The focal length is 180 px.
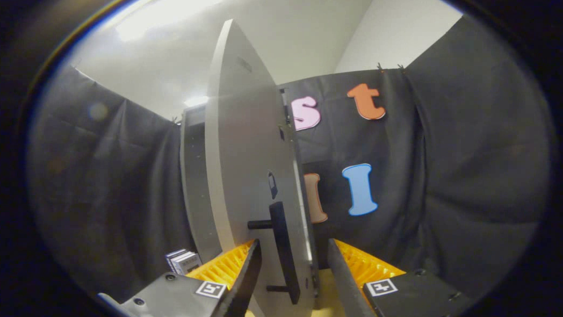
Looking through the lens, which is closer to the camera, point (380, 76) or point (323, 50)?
point (380, 76)

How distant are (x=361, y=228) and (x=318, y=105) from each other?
76.2 cm

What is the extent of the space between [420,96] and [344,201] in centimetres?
76.9

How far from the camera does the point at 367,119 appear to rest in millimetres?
787

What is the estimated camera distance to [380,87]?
77.3cm

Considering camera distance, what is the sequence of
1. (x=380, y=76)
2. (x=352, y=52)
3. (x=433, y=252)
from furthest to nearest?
1. (x=352, y=52)
2. (x=380, y=76)
3. (x=433, y=252)

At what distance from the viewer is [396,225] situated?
679 millimetres

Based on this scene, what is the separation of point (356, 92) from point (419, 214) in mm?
811

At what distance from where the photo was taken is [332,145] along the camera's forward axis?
0.834 meters

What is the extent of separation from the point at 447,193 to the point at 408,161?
27.4cm

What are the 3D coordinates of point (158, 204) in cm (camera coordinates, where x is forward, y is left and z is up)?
(88.4, 79.3, -31.2)

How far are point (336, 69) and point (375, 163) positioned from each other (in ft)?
5.857

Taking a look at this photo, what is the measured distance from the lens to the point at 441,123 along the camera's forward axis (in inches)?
21.42

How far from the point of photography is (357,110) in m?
0.808

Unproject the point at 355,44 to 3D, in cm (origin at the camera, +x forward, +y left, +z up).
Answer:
(124.6, -67.1, 129.6)

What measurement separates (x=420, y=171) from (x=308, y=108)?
0.689 meters

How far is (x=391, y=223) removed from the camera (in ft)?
2.265

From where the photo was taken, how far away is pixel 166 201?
0.938m

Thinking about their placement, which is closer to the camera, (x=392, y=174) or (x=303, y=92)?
(x=392, y=174)

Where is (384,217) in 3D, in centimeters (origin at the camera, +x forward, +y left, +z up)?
(70.7, -50.2, -32.4)

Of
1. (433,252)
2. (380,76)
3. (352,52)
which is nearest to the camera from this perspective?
(433,252)

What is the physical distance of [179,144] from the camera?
1.147 metres

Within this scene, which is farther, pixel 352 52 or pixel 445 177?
pixel 352 52
